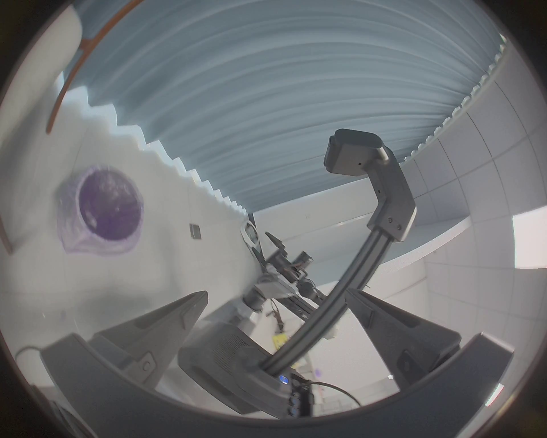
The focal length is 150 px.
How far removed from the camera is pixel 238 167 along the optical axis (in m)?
1.249

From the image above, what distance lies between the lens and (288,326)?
7.142 ft

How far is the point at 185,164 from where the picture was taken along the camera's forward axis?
98.7 centimetres

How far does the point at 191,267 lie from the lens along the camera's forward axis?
0.855 metres

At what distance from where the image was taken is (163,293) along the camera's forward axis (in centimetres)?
57.7

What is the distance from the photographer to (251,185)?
5.232ft

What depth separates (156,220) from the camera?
680 mm

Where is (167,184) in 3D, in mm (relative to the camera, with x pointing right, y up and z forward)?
(-698, 239, 826)

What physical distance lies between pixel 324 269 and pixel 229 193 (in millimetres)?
1616

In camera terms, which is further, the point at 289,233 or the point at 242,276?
the point at 289,233

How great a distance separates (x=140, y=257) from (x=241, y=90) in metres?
0.923

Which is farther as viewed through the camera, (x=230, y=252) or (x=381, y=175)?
(x=230, y=252)

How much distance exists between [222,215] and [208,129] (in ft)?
3.103

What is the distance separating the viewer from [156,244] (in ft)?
2.106

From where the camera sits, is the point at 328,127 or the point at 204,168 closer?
the point at 328,127

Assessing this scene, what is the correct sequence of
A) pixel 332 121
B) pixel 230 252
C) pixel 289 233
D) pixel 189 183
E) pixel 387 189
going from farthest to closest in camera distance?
pixel 289 233 → pixel 230 252 → pixel 189 183 → pixel 332 121 → pixel 387 189

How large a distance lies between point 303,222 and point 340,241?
26.87 inches

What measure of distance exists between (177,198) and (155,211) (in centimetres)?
23.4

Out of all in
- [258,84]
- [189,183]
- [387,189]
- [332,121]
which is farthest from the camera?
[189,183]

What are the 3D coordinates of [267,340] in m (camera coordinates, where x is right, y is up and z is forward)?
(-0.078, -1.581, 1.629)

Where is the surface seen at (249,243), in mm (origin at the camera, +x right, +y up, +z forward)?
(-343, -318, 2033)

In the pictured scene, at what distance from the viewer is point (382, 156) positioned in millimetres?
218

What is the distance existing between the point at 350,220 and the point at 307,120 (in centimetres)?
183.3
